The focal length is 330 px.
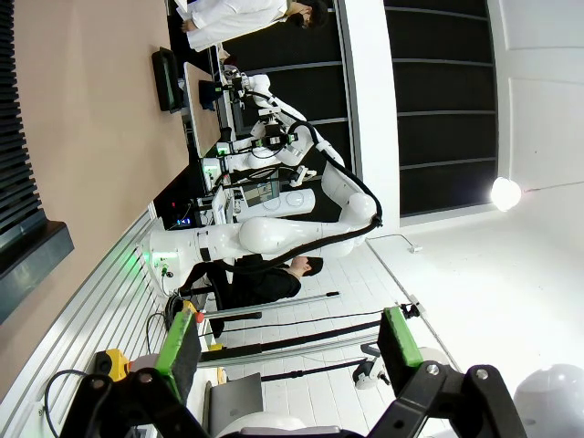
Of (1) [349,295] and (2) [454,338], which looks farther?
(1) [349,295]

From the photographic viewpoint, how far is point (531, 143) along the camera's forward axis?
4.423 meters

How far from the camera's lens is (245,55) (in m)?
4.408

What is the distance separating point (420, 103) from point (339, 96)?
4.556 ft

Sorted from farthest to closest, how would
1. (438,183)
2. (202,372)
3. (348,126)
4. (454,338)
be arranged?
(438,183), (348,126), (454,338), (202,372)

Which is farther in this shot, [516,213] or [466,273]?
[516,213]

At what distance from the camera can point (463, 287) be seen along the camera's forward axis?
382.8 centimetres

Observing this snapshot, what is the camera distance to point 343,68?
459.4 centimetres

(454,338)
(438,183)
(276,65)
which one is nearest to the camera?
(454,338)

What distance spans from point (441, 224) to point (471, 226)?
1.822ft

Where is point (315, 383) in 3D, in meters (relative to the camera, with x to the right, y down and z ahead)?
(0.234, 1.558, 2.970)

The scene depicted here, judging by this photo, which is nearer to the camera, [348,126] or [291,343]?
[291,343]

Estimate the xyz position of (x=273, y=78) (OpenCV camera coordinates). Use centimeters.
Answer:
(-26.8, -217.9, 460.2)

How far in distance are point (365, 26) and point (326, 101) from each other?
1318 mm

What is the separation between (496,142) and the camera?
17.470 ft

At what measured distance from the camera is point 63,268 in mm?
314

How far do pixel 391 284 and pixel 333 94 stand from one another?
9.614ft

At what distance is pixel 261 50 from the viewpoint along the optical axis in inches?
173.46

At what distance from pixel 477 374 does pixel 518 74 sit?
242.34 inches

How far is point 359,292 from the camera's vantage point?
4191mm

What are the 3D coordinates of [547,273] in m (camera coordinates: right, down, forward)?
(3.586, 0.686, 3.594)

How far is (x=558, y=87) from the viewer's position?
339.9 centimetres

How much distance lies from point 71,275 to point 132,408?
312mm
